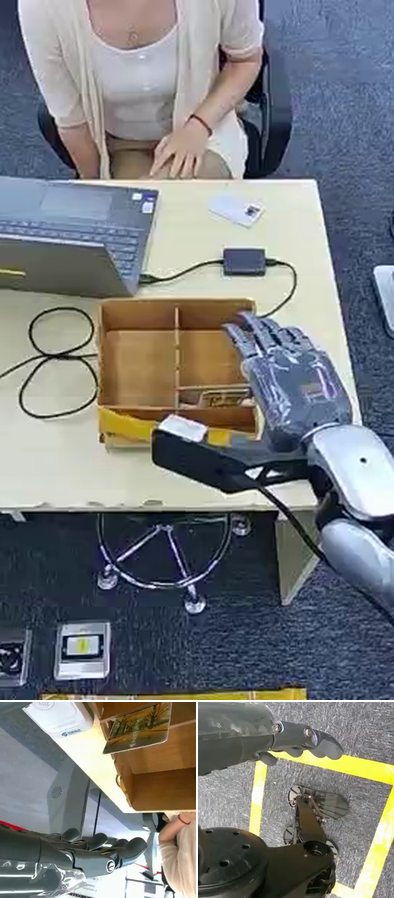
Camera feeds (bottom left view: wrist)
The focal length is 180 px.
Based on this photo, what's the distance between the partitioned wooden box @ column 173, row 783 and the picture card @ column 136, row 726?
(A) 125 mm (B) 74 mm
(A)
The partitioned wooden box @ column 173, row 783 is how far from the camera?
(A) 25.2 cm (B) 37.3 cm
(A)
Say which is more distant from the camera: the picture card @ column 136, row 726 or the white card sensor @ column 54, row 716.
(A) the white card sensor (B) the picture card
(A)
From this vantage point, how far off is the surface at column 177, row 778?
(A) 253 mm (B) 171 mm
(A)
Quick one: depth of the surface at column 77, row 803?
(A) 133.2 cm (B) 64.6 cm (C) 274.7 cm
(A)
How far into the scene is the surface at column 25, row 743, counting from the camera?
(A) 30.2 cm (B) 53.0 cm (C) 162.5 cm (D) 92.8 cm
(C)
